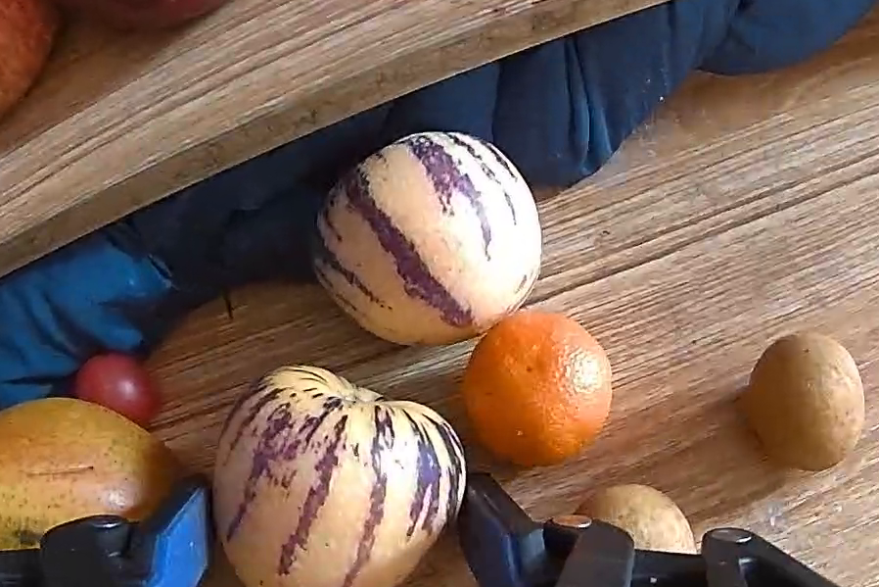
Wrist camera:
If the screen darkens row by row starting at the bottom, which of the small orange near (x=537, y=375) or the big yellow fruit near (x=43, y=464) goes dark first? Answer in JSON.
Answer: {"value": "the big yellow fruit"}
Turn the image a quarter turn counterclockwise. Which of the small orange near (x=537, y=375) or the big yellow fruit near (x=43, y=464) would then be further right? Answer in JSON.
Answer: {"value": "the big yellow fruit"}
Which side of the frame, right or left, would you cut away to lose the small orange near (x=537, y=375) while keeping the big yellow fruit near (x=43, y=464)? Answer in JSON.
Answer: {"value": "right"}
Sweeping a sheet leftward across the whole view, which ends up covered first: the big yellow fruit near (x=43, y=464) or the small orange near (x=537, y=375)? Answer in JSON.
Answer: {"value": "the small orange"}
